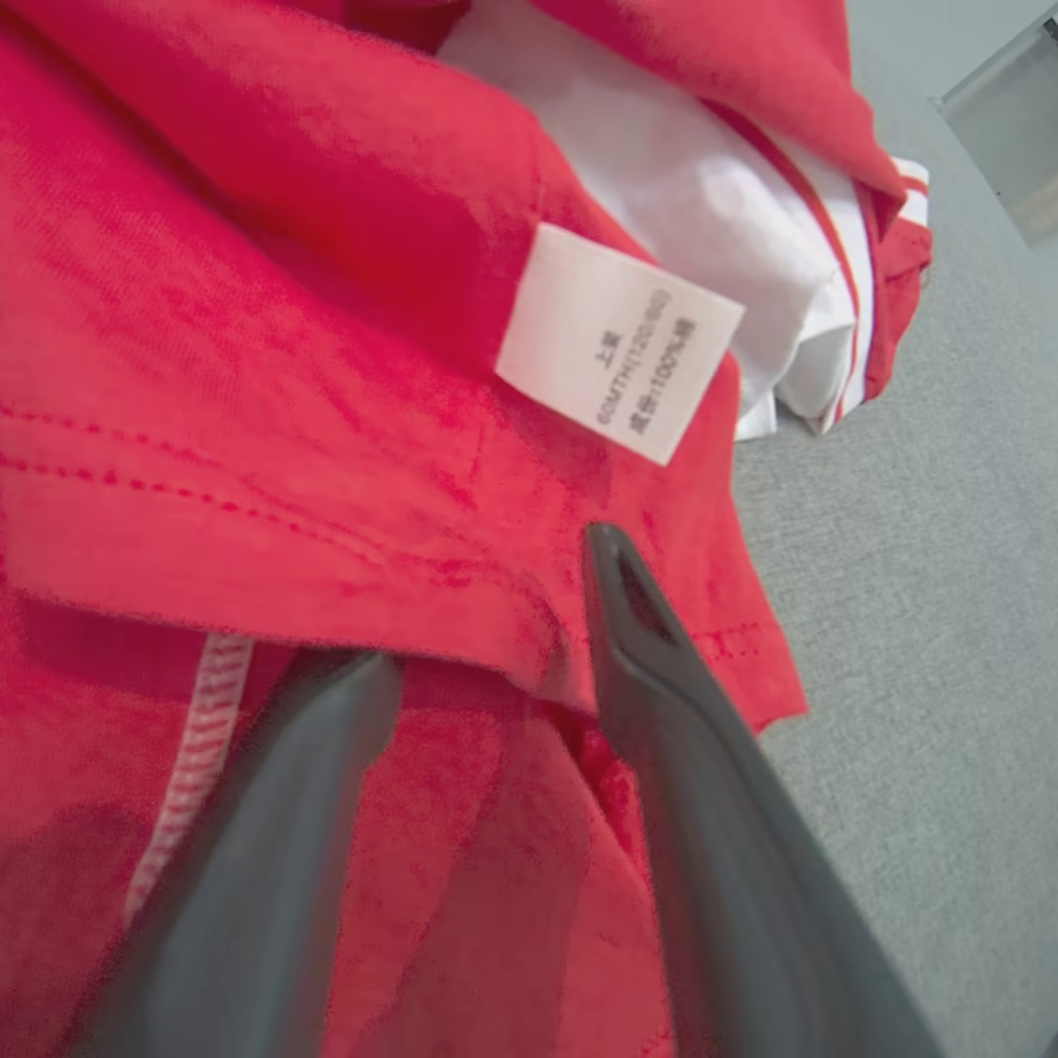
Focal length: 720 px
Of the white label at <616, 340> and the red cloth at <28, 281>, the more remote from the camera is the white label.
